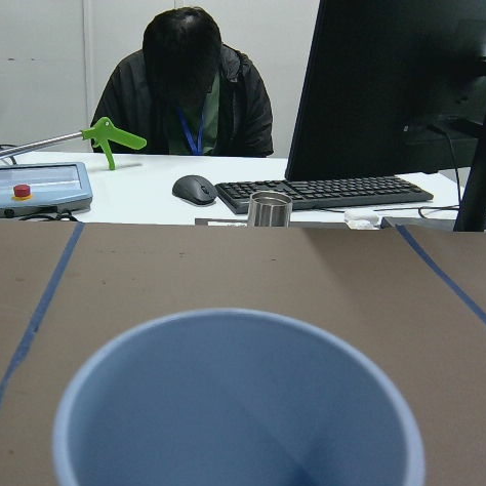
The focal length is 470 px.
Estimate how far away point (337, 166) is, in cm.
66.3
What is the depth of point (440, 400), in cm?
33.5
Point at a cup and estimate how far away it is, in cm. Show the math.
Position in the image: (269, 209)
Opposite edges: (248, 208), (291, 208)
Size in the image = 291 - 248 = 43 px
Real size ≈ 5.6 cm
Depth = focal length × real size / size in the image = 470 × 5.6 / 43 = 61.2 cm
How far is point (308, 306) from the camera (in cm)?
43.9
